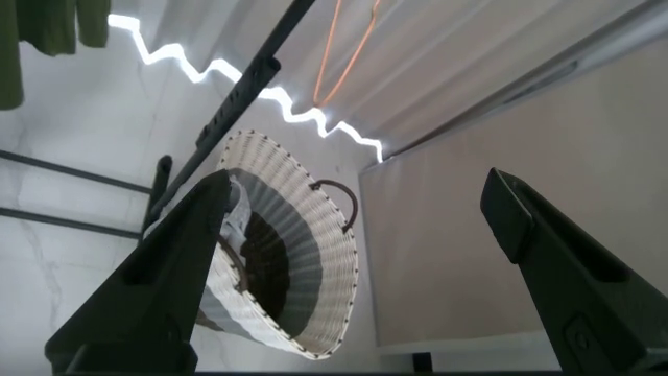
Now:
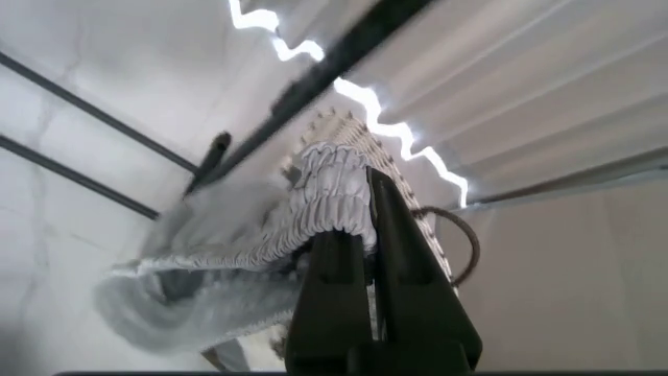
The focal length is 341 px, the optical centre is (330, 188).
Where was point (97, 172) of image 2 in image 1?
[73, 213]
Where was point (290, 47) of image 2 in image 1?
[200, 71]
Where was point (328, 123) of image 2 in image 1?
[238, 142]
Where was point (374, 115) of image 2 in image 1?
[287, 108]
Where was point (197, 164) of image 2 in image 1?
[150, 186]
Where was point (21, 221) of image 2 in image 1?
[27, 265]
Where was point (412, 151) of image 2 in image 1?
[327, 129]
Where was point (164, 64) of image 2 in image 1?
[98, 112]
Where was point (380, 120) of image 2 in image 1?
[293, 112]
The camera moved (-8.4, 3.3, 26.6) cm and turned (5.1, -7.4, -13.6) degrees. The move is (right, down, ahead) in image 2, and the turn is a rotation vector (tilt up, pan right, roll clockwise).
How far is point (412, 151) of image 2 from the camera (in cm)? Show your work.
Match in image 1: (327, 129)
Lens distortion: small
With the camera's turn undone = (327, 129) rotated by (-5.1, 7.4, 13.6) degrees = (381, 165)
Shift in x = 381 - 412 = -31 px
Pixels from centre = 381 - 330 = 51 px
Depth = (focal length * move right - pixels from centre * move ahead) / shift = (341 * (-8.4) - 51 * 26.6) / (-31) = (-2864.4 - 1356.6) / (-31) = -4221 / (-31) = 136.2 cm
